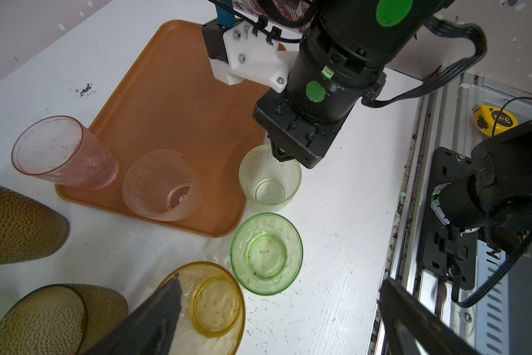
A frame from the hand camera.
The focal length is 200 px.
If only the left half of the picture were kept, would the frosted tumbler near (162, 186) be cropped out?
a) yes b) no
-> b
If the image centre were the origin and the x-axis pointed right, would the frosted tumbler near (162, 186)'s x value be negative or positive?
a) positive b) negative
-> b
